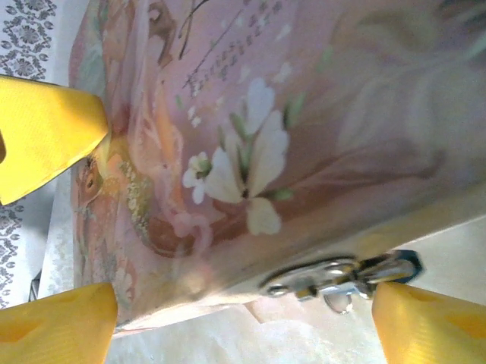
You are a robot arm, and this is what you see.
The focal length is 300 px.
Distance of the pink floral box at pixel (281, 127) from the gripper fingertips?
5.9 centimetres.
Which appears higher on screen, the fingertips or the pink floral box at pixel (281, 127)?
The pink floral box at pixel (281, 127).
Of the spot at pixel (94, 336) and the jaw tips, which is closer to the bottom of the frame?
The spot at pixel (94, 336).
